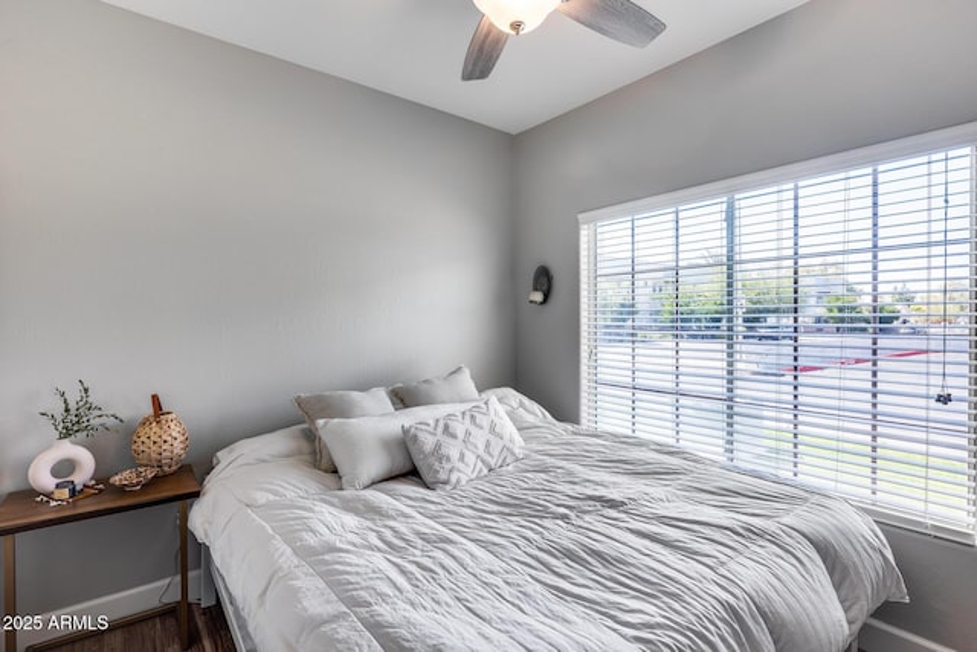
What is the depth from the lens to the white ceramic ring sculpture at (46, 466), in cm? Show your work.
Edges: (28, 467), (95, 467)
Physical span parallel to the image plane ~ 26.4 cm
Span in pixels = 95 - 28 = 67 px
Focal length ~ 470 px
Distance from the camera = focal length * physical span / span in pixels = 470 * 26.4 / 67 = 185.2 cm
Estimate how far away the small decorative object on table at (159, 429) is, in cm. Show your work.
Edges: (153, 393), (162, 475)
Physical span parallel to the image plane ~ 35.3 cm
Span in pixels = sqrt((162 - 153)**2 + (475 - 393)**2) = 82 px
Distance from the camera = focal length * physical span / span in pixels = 470 * 35.3 / 82 = 202.3 cm
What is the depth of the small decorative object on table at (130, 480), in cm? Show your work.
Edges: (108, 483), (158, 471)
Physical span parallel to the image plane ~ 21.1 cm
Span in pixels = sqrt((158 - 108)**2 + (483 - 471)**2) = 51 px
Distance from the camera = focal length * physical span / span in pixels = 470 * 21.1 / 51 = 194.5 cm
